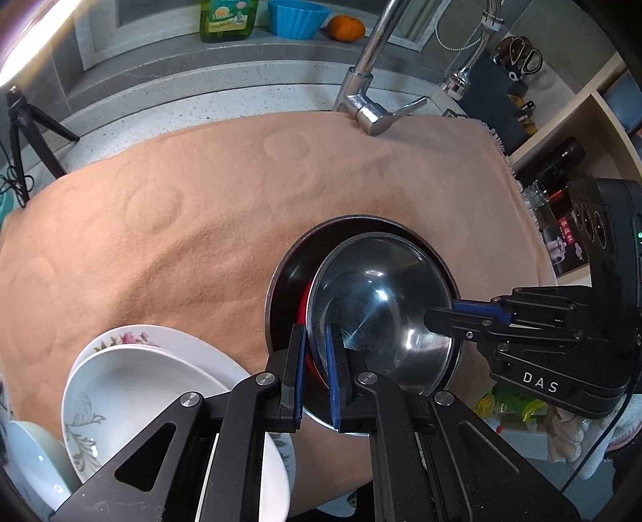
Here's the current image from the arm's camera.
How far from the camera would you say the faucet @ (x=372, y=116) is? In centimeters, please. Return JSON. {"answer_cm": 27.0}
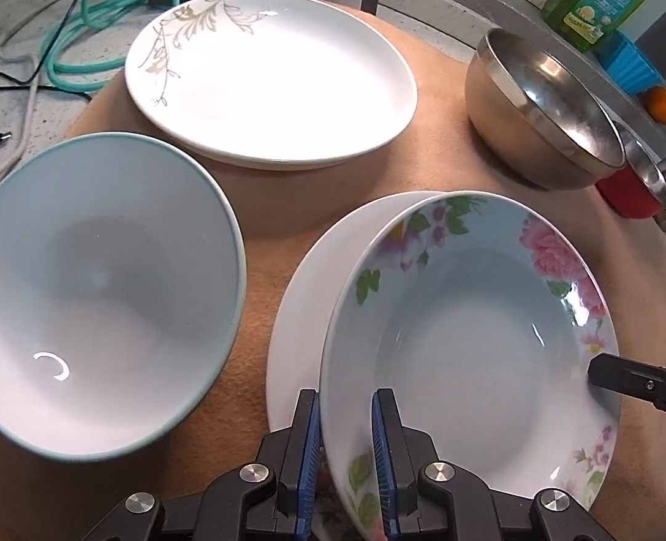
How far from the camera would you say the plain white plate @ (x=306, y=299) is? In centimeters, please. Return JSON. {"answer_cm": 14.4}
